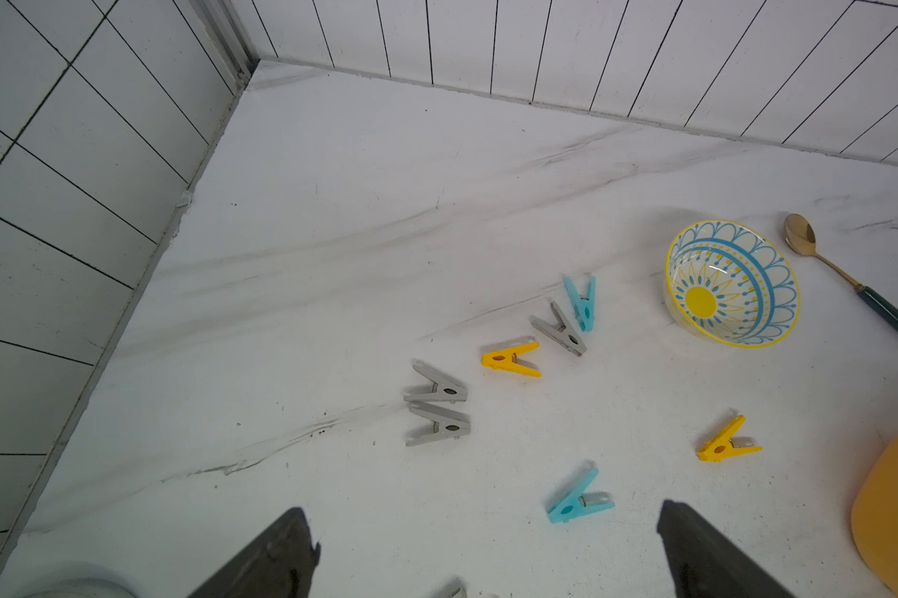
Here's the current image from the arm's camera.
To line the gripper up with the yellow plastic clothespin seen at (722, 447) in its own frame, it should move 22.0 cm right and 15.1 cm down.
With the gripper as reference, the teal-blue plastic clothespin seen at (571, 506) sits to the right.
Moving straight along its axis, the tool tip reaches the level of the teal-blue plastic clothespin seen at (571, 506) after 13.3 cm.
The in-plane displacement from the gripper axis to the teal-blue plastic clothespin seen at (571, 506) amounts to 7.9 cm right and 17.4 cm down.
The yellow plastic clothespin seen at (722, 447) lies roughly 31.7 cm from the fingertips.
